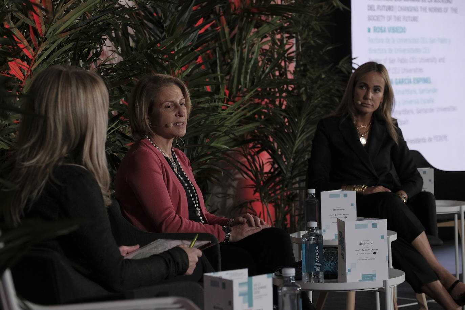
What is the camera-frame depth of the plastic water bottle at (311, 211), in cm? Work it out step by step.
Opposite edges: (313, 188), (306, 229)
Real size across the view ≈ 19.8 cm
Size in pixels = √((313 − 306)² + (229 − 188)²) = 42 px
Focal length ≈ 1140 px
Distance from the camera = focal length × real size ÷ size in pixels = 1140 × 19.8 ÷ 42 = 537.4 cm
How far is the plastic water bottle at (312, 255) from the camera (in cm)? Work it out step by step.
Opposite edges: (312, 221), (312, 282)
Real size across the view ≈ 23.8 cm
Size in pixels = 282 − 221 = 61 px
Distance from the camera = focal length × real size ÷ size in pixels = 1140 × 23.8 ÷ 61 = 444.8 cm
